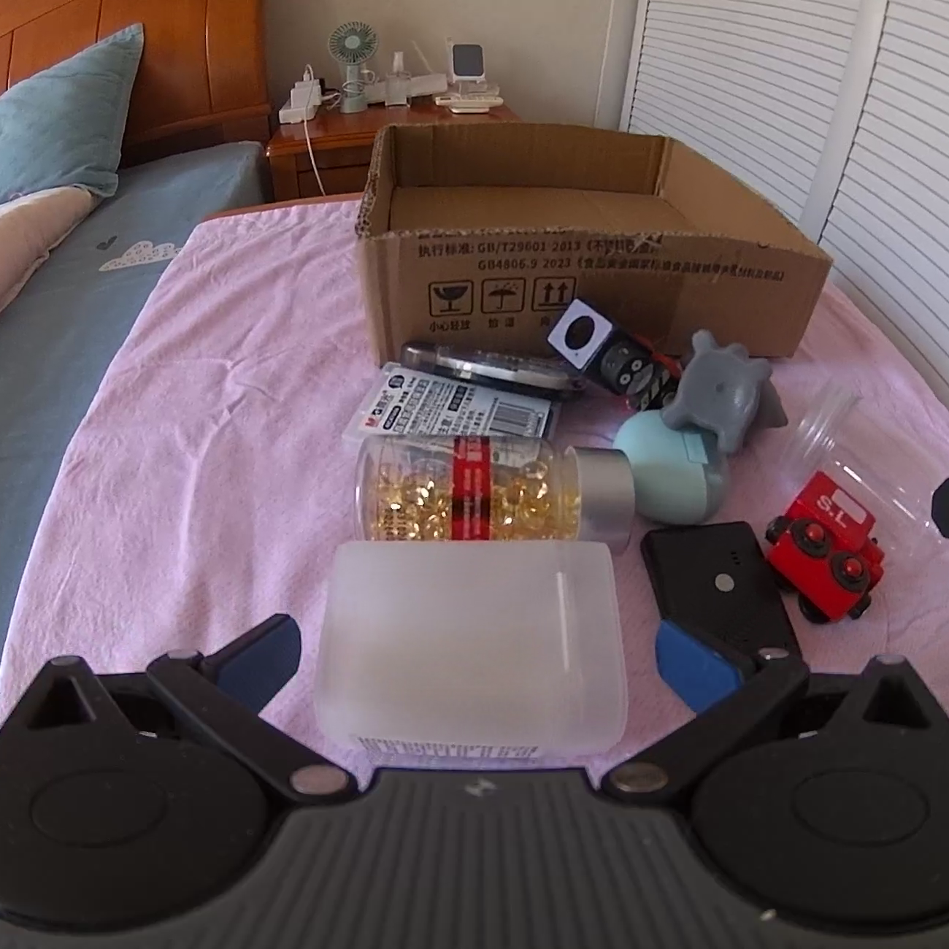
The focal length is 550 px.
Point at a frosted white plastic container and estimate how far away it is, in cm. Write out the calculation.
Position in the image: (471, 647)
Edges: (320, 650), (622, 650)
Size in pixels = 622 - 320 = 302 px
Actual size: about 8.2 cm
Depth = focal length * actual size / size in pixels = 550 * 8.2 / 302 = 14.9 cm
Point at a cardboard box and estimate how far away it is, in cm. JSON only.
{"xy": [442, 248], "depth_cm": 21.6}
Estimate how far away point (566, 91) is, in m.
1.082
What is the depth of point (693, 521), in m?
0.205
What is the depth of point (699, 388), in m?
0.206
